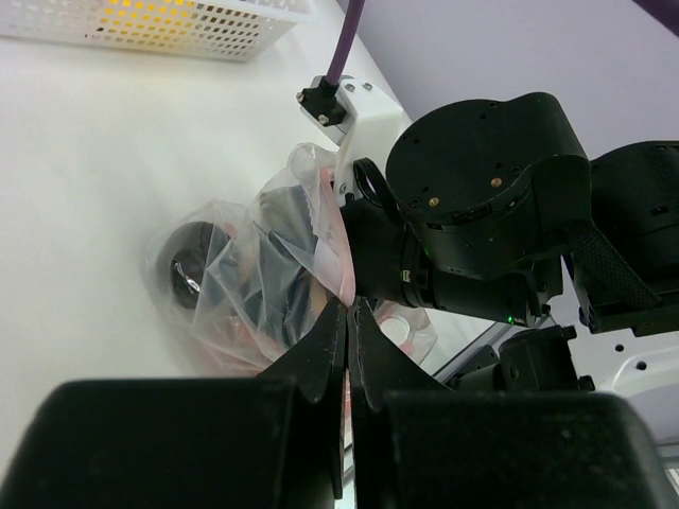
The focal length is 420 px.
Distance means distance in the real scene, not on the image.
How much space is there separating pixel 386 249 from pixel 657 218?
0.121 meters

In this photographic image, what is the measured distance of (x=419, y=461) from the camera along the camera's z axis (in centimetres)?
3.0

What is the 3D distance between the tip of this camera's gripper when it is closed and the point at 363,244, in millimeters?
84

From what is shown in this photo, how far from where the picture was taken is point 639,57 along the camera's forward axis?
0.526 meters

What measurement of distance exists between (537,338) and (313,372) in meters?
0.350

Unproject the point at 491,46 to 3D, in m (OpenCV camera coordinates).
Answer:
(0.228, -0.325, 0.639)

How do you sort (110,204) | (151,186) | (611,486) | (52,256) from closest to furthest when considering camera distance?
(611,486)
(52,256)
(110,204)
(151,186)

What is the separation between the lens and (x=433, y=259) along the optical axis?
179 mm

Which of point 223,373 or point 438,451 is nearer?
point 438,451

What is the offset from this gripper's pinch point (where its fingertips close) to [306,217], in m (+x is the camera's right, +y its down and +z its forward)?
(-0.018, -0.035, 0.033)

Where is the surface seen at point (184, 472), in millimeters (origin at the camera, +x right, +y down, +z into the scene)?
(-12, 16, 30)

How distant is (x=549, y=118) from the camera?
0.483 ft

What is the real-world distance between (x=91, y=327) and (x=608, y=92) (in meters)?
0.657

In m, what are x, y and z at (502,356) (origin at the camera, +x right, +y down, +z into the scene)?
(0.154, 0.099, 0.402)

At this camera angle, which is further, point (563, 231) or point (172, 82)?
point (172, 82)

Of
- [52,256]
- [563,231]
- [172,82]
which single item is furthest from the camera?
[172,82]

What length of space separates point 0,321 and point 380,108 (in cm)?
27.1

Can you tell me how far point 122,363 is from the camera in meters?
0.292

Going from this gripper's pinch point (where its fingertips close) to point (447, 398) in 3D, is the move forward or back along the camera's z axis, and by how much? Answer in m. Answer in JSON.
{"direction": "back", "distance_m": 0.116}

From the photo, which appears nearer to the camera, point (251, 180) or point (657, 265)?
point (657, 265)

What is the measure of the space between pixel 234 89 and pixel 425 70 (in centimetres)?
37.6

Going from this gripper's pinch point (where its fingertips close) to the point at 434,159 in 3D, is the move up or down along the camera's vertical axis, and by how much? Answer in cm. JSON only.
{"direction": "up", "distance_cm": 5.6}

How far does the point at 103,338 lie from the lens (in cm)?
29.2

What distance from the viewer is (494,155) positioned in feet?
0.485

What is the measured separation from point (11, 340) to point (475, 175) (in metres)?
0.294

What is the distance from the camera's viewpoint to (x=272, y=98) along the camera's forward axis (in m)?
0.523

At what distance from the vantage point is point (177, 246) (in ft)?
1.116
